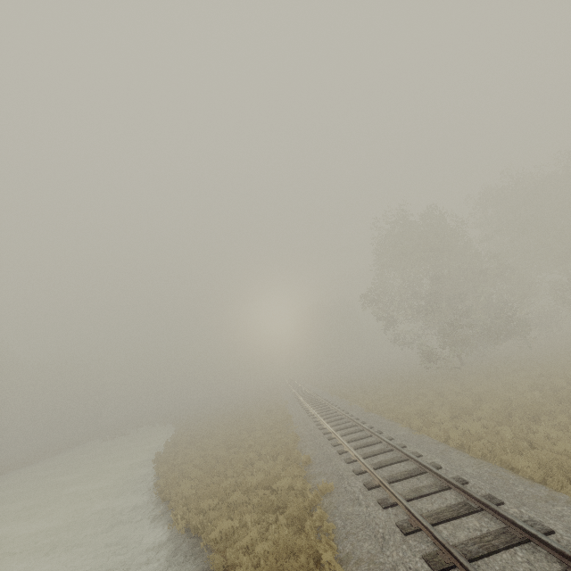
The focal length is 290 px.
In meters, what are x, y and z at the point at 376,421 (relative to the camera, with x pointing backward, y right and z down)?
(-16.50, 5.29, 7.86)

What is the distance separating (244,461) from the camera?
14.9 m

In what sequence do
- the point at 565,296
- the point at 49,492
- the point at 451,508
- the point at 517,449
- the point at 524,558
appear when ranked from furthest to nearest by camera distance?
1. the point at 565,296
2. the point at 49,492
3. the point at 517,449
4. the point at 451,508
5. the point at 524,558

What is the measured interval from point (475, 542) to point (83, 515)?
18.7m

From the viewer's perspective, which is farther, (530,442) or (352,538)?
(530,442)

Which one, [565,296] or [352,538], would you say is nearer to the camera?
[352,538]

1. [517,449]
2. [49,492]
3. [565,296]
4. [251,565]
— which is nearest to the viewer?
[251,565]

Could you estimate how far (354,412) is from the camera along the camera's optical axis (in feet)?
64.6

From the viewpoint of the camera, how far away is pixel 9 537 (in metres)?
14.9

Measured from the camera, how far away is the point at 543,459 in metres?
8.30

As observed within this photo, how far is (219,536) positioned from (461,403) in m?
13.9

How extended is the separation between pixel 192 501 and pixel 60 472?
89.8 feet

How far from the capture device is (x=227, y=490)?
11.6m

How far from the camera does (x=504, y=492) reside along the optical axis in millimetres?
7262

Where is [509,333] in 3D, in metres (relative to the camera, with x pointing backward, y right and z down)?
(-25.69, 20.19, 4.29)

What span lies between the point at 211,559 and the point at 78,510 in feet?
43.1

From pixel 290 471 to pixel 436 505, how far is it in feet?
20.5

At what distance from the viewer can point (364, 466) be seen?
10289 millimetres

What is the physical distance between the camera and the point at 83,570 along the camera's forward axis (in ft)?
32.3
